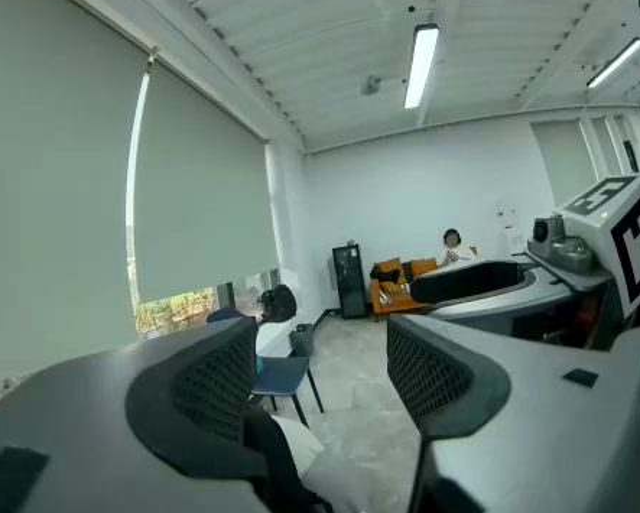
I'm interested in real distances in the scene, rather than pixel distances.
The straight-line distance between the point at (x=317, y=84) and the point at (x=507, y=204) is 3.7 m.
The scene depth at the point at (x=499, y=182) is 3.1 m.
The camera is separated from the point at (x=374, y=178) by 3.7 m.
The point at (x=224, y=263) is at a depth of 1.9 m.
